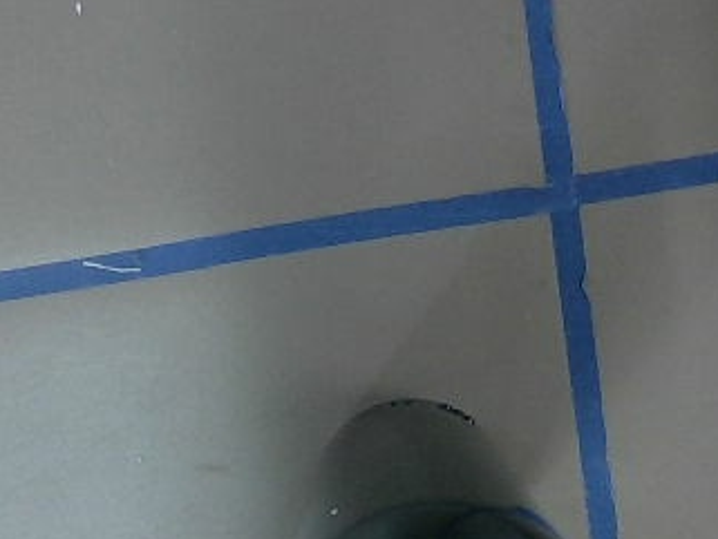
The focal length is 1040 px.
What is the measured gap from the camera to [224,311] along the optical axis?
35.0 cm

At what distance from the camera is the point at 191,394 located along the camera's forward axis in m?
0.35

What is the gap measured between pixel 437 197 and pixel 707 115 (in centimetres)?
9.3

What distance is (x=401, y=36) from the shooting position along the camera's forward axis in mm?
346

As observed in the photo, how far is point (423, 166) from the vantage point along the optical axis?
13.70 inches

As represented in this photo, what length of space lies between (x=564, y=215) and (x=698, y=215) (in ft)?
0.15

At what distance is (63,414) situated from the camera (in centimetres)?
35.2

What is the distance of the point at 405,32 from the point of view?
1.136 ft

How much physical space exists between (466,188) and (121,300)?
121 mm

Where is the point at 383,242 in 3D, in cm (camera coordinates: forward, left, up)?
(34.9, -0.8, 0.9)

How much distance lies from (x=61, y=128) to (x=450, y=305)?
141mm

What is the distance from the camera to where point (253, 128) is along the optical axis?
347 mm

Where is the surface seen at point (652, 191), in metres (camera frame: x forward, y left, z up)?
(0.349, -0.097, 0.026)

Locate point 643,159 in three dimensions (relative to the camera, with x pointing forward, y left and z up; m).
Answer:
(0.348, -0.094, 0.036)

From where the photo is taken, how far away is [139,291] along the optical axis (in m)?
0.35

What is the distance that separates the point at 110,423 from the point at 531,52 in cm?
18.7

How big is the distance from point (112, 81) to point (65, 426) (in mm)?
116

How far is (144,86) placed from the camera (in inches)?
13.66
